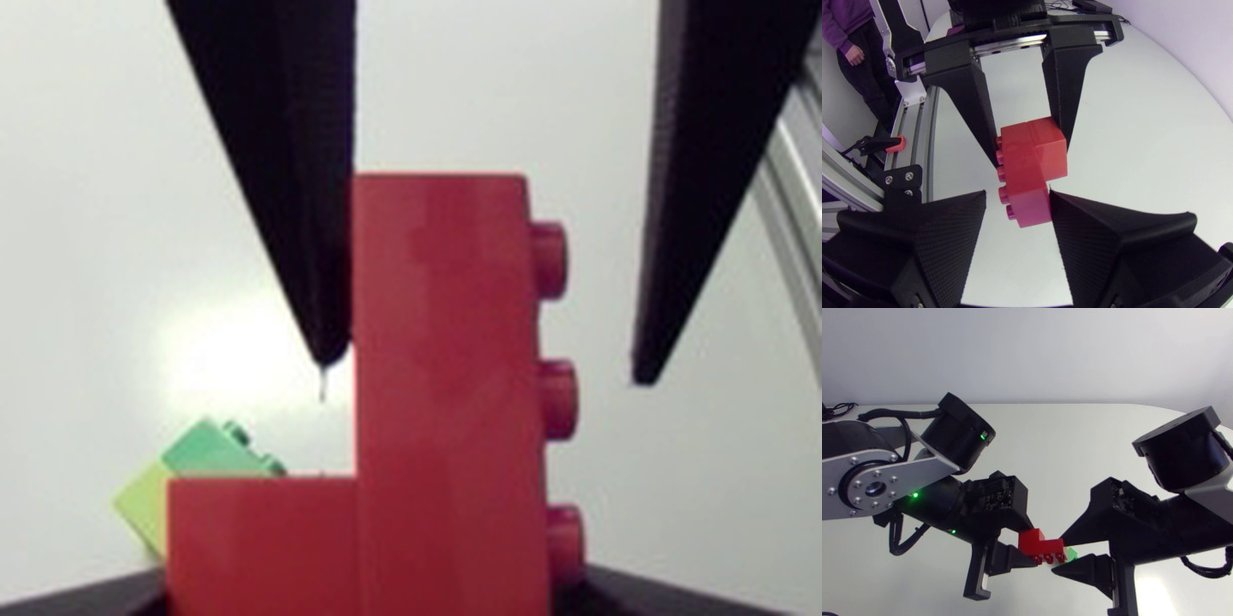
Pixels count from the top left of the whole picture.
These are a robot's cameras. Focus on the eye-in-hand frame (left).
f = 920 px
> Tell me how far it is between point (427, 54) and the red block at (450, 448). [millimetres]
324
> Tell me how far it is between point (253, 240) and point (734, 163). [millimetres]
255
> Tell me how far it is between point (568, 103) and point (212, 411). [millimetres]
188
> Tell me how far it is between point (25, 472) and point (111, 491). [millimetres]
32
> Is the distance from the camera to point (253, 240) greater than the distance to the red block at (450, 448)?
yes
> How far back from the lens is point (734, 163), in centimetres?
9.5
